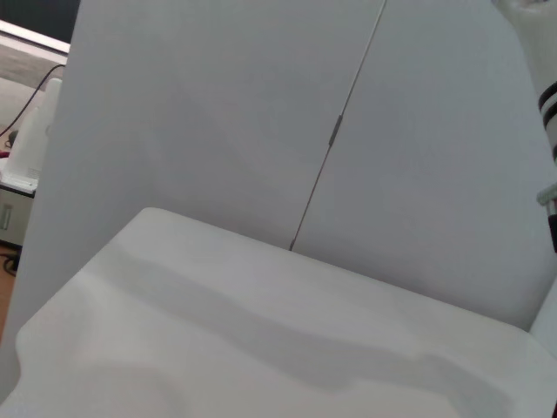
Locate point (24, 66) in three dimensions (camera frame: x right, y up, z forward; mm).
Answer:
(-2118, 1174, 4343)

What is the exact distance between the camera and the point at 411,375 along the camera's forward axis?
1.681 ft

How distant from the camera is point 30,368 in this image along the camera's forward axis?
33.6 centimetres

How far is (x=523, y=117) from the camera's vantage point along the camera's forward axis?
70.1 cm

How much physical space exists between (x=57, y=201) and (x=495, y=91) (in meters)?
0.60

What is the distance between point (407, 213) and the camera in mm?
732

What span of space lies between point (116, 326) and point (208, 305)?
11.0 cm

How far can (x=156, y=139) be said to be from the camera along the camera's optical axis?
2.317 ft

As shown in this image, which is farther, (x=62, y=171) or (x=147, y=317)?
(x=62, y=171)

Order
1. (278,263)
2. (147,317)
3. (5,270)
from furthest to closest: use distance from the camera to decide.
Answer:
(5,270) → (278,263) → (147,317)

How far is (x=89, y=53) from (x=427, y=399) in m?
0.56

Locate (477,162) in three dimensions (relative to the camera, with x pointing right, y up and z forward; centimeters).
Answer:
(26.0, 6.5, 71.6)

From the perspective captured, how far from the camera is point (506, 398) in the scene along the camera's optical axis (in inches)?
21.08

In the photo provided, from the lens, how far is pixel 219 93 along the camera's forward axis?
2.262 ft

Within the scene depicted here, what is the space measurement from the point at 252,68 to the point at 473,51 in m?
0.28

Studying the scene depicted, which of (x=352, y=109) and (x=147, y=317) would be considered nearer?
(x=147, y=317)

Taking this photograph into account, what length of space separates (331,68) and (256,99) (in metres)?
0.10

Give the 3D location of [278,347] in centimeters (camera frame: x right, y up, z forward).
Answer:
(-0.5, -12.5, 48.3)

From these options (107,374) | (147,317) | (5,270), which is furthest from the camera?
(5,270)

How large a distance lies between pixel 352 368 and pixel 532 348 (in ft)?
1.14

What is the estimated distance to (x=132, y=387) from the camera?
14.10 inches

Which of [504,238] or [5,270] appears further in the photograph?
[5,270]

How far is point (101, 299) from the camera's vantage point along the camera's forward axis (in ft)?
1.47
